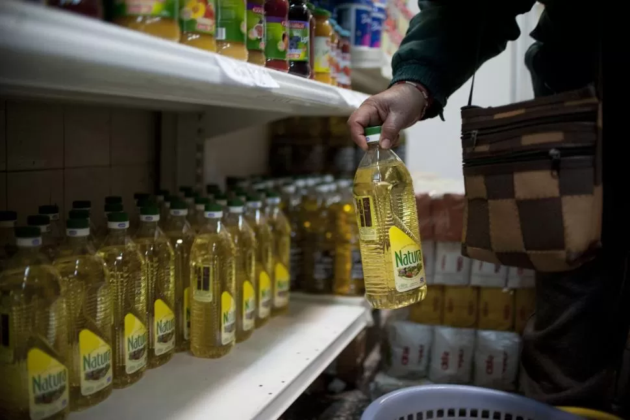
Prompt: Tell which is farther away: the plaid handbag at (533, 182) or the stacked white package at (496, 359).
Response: stacked white package

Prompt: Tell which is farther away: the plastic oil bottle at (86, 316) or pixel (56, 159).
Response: pixel (56, 159)

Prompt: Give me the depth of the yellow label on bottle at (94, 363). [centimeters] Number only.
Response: 124.0

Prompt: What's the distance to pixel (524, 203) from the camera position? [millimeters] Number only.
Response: 1316

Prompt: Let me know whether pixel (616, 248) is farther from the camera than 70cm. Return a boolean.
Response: True

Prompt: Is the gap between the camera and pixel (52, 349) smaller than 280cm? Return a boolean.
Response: True

